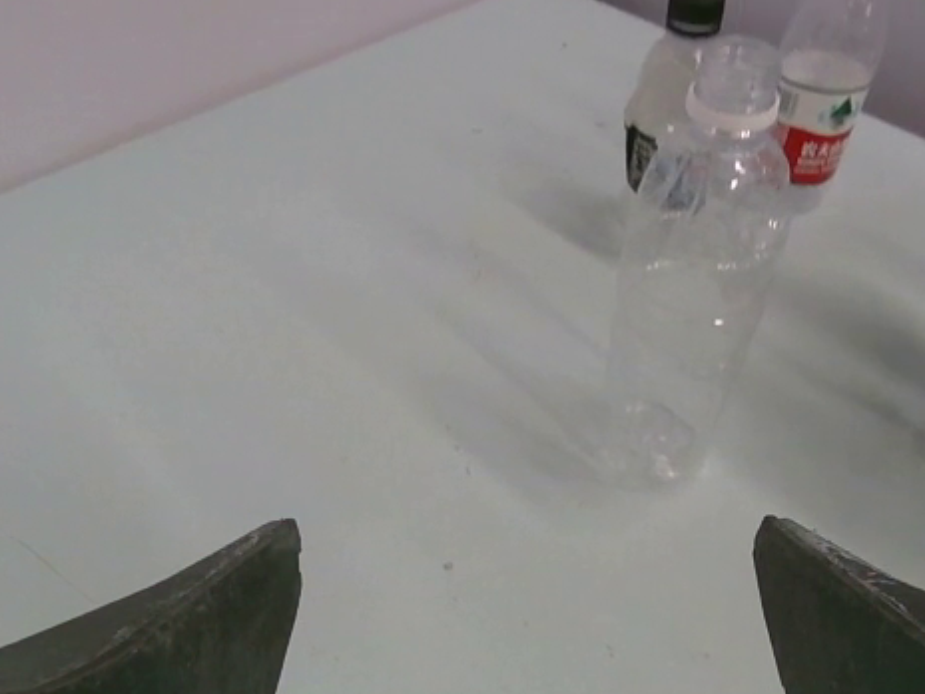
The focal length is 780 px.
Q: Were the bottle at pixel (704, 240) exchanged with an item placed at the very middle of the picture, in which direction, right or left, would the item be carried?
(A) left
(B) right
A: (B)
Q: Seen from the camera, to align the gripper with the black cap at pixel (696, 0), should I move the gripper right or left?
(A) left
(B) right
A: (B)
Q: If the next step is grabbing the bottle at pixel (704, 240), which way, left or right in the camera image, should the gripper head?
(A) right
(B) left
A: (A)
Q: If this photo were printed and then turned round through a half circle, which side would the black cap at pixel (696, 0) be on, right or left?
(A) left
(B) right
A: (A)
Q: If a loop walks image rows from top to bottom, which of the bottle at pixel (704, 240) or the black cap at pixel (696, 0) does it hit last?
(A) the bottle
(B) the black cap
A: (A)
